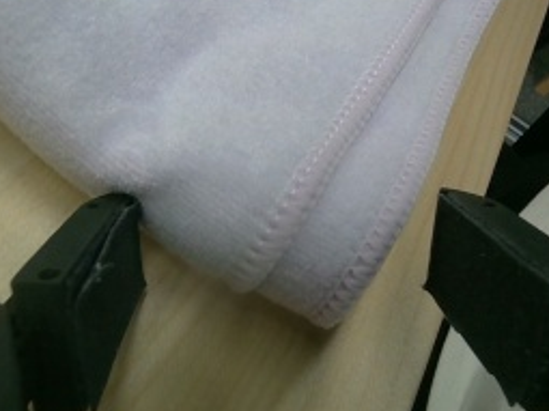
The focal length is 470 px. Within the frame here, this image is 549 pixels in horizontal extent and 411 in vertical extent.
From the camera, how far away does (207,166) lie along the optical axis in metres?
0.091

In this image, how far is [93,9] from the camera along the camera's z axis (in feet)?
0.317

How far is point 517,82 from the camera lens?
19.0 cm

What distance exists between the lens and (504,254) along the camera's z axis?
0.078 meters

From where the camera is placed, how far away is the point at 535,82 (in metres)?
1.473

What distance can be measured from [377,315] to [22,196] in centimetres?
9.8

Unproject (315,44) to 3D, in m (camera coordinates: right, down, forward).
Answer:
(0.010, -0.039, 0.111)

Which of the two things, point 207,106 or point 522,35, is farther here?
point 522,35

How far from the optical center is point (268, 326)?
0.404 feet

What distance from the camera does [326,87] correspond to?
0.336 feet

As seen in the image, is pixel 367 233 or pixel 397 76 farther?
pixel 397 76

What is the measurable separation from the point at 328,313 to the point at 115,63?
0.068 metres

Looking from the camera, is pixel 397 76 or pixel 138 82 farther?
pixel 397 76

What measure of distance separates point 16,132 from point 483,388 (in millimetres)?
182

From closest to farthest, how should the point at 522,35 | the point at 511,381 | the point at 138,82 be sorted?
1. the point at 511,381
2. the point at 138,82
3. the point at 522,35

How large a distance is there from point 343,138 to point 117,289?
0.173 ft

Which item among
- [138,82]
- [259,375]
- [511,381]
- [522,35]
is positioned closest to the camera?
[511,381]

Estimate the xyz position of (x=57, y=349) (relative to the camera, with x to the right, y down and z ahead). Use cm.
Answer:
(-3.0, 2.0, 6.4)

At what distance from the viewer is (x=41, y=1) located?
0.092 meters

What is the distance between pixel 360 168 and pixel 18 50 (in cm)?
7.3

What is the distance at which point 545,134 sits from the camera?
419mm

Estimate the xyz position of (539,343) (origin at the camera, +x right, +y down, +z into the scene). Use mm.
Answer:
(38, 20, 70)
